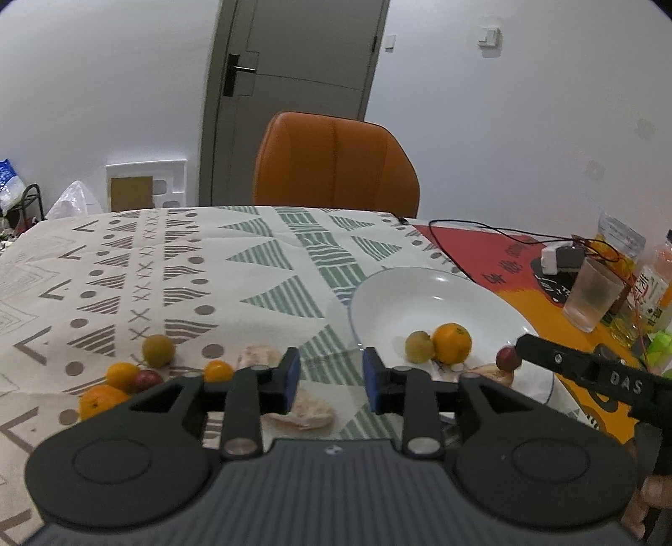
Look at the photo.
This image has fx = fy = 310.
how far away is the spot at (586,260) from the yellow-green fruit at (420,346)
386 millimeters
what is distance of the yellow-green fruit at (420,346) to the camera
252 millimeters
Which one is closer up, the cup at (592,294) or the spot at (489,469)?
The spot at (489,469)
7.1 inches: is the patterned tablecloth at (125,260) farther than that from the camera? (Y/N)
Y
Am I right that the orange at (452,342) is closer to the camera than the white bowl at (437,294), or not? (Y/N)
Y
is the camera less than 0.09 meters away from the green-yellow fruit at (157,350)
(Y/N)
N
